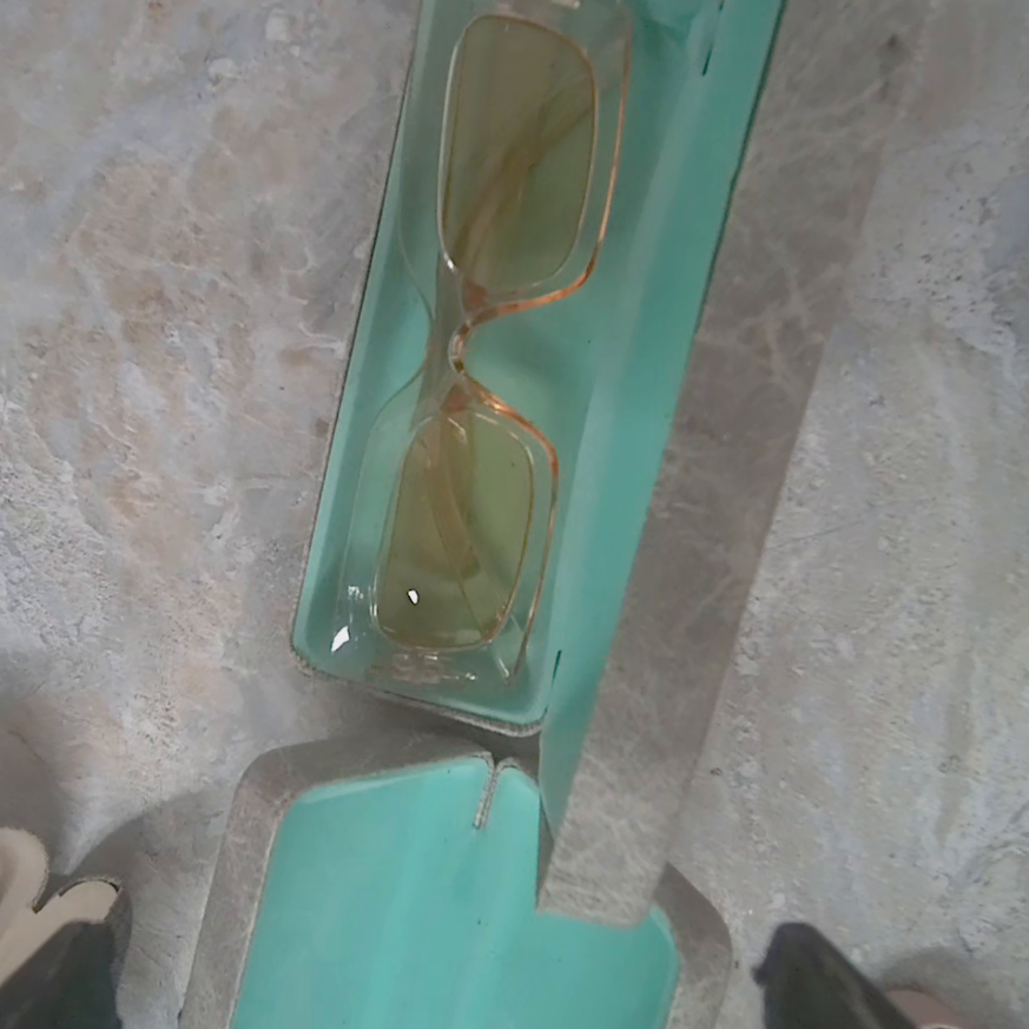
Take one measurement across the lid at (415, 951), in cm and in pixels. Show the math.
Actual size ≈ 10.5 cm
Edge pixels: (198, 951), (729, 951)
Apparent size = 729 - 198 = 531 px
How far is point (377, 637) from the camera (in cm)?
18.8
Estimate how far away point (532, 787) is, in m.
0.192
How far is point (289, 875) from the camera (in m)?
0.157
